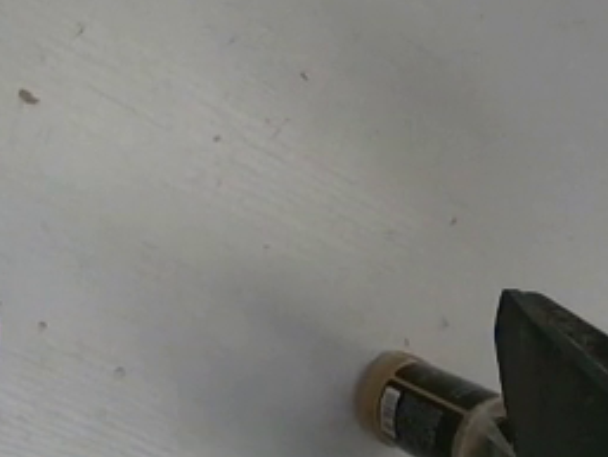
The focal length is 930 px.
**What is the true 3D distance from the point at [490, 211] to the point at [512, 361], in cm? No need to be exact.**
Around 27 centimeters, point to point.

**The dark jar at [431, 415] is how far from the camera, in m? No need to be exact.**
Roughly 0.36 meters.

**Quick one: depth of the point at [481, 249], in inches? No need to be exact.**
Approximately 16 inches.

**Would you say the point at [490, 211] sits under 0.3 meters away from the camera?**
no

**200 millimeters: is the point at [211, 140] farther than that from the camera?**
yes

